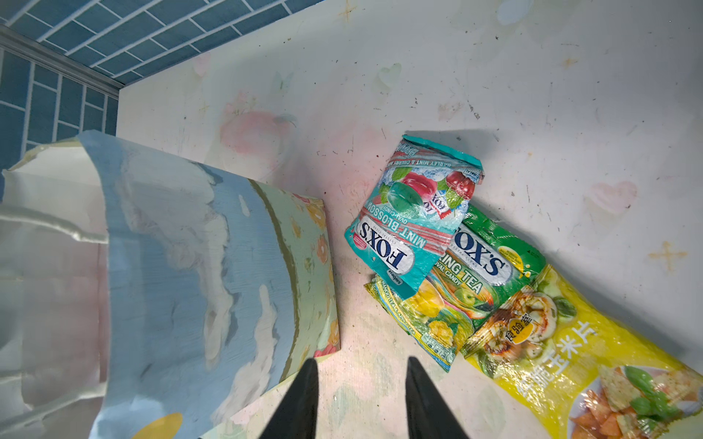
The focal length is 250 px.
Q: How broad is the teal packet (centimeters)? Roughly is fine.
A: 11
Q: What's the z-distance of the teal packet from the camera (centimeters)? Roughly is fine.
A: 29
